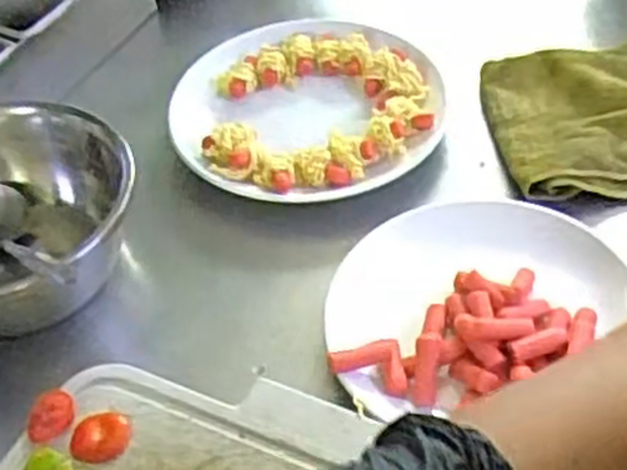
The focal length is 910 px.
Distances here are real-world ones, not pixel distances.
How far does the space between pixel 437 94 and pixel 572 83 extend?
0.13m

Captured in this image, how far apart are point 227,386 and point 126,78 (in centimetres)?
47.0

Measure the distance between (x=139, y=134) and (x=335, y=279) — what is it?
0.41 meters

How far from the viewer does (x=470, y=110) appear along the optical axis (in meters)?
0.87

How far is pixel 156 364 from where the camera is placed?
71.3cm

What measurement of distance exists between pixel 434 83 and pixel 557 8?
0.32m

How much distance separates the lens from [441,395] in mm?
651

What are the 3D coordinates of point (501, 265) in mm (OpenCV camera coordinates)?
(149, 24, 715)

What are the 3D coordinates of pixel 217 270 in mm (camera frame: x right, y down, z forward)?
(-82, 31, 790)

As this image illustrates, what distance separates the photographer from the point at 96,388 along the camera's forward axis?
653mm

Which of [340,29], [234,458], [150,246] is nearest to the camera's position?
[234,458]

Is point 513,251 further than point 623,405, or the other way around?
point 513,251

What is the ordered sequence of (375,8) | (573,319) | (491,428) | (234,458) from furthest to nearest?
(375,8)
(573,319)
(234,458)
(491,428)

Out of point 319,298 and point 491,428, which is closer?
point 491,428

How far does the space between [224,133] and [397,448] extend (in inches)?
22.63

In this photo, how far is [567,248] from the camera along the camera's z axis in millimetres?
717

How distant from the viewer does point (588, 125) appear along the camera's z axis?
808 millimetres

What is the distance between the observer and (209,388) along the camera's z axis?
2.247 feet

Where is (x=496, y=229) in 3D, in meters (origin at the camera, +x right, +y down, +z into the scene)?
(0.149, -0.005, 0.732)

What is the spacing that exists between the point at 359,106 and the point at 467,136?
124 mm

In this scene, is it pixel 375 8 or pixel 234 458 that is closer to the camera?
pixel 234 458

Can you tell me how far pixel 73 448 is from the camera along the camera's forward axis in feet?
2.03

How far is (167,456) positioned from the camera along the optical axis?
0.61m
